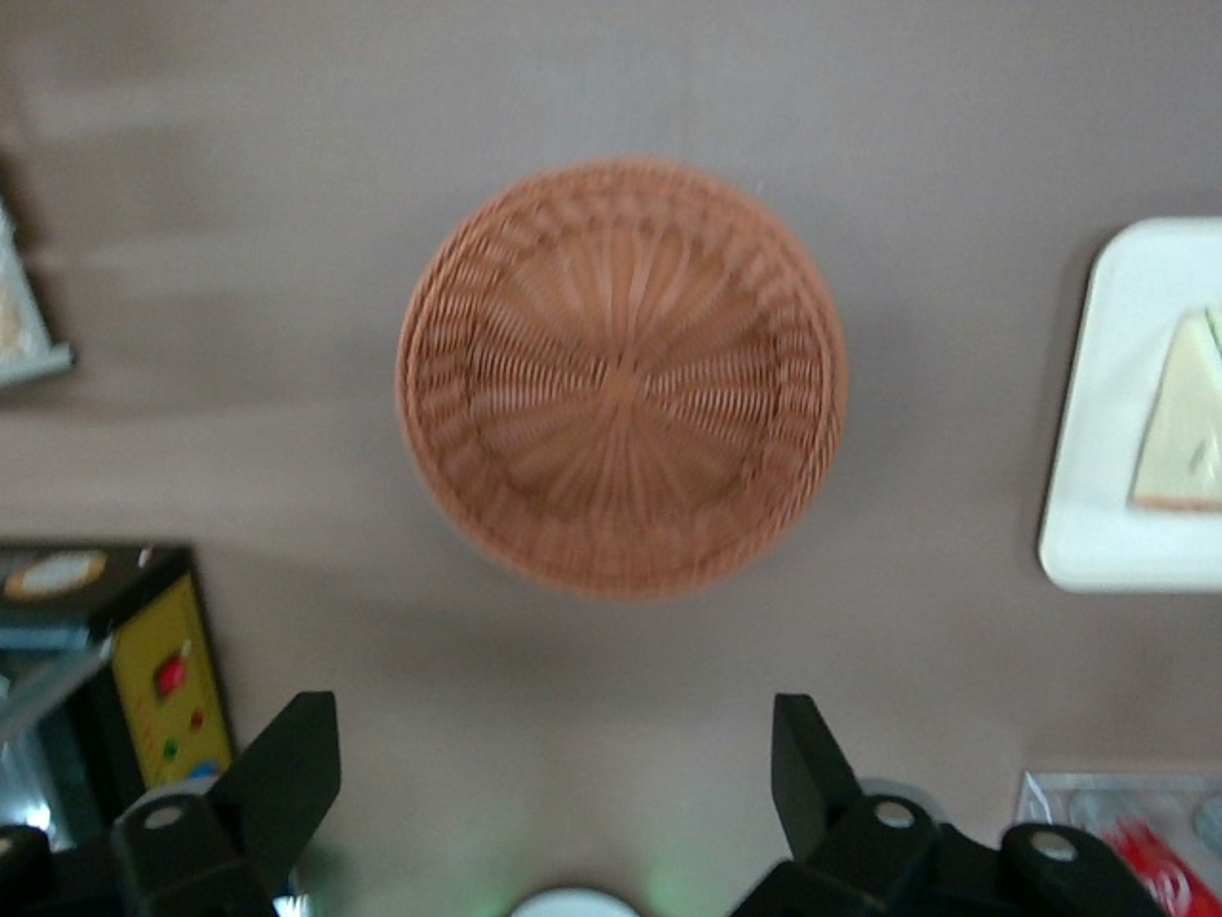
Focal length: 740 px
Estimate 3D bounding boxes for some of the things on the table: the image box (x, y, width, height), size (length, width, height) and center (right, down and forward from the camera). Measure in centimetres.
- round wicker basket: [397, 159, 451, 439], [28.3, 28.3, 6.0], [0.8, -4.7, 51.0] cm

